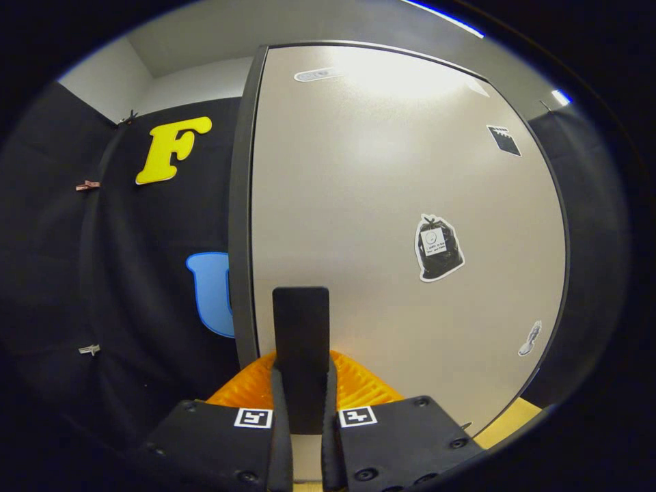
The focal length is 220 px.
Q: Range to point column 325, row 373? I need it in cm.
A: 10.5 cm
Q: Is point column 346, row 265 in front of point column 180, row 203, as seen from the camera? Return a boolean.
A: True
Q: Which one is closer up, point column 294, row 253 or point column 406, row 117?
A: Point column 294, row 253
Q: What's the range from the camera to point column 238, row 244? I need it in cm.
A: 13.9 cm
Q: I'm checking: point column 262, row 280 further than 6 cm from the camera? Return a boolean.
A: True
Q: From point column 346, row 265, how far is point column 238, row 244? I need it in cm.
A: 7.5 cm
